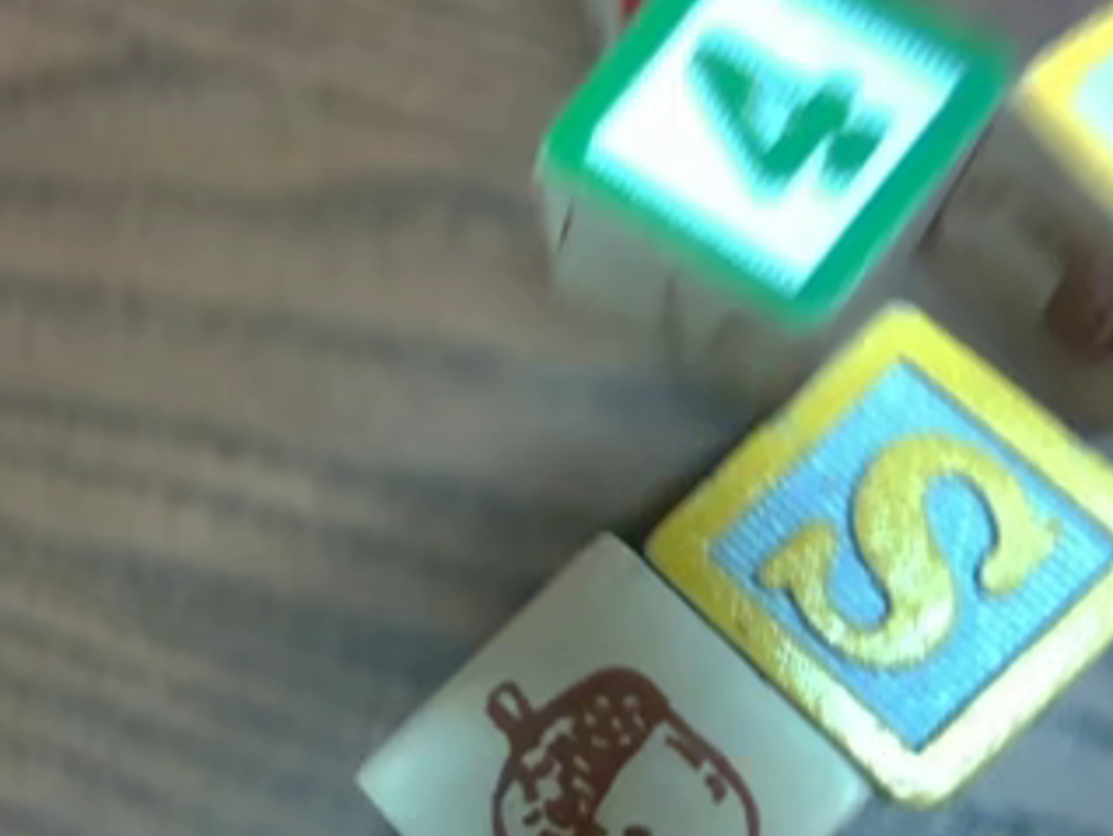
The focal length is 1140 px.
<question>To place the blue-faced cube seen at column 918, row 547 at the horizontal centre of the image, should we move it left or right?
Options: right | left</question>
<answer>left</answer>
<question>Does the blue-faced cube seen at column 918, row 547 measure narrower than 58 mm?
Options: Yes | No</question>
<answer>Yes</answer>
<question>The white picture cube seen at column 607, row 785 doesn't move. Which way, right or left, does the blue-faced cube seen at column 918, row 547 need to travel in the image to reach it?
Options: left | right</question>
<answer>left</answer>
<question>For the white picture cube seen at column 607, row 785 to reach the blue-faced cube seen at column 918, row 547, which vertical direction in the image does it need to move?
Options: down | up</question>
<answer>up</answer>
